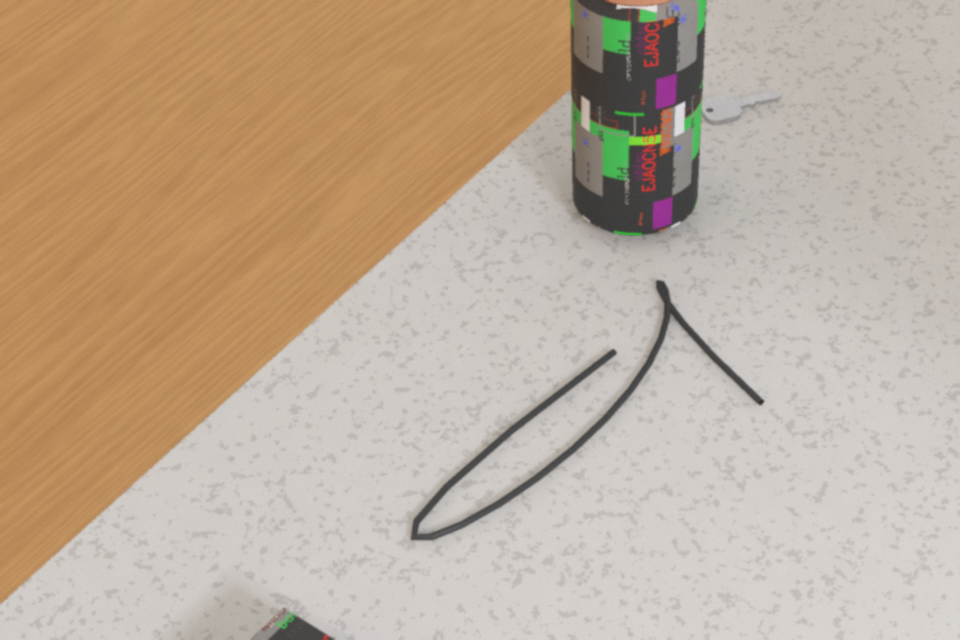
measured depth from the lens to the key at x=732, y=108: 1004 mm
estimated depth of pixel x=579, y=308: 902 mm
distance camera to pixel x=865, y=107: 1006 mm
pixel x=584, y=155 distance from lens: 913 mm
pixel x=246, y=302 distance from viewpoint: 2212 mm
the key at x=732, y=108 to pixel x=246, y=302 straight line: 1276 mm
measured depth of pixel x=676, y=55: 862 mm
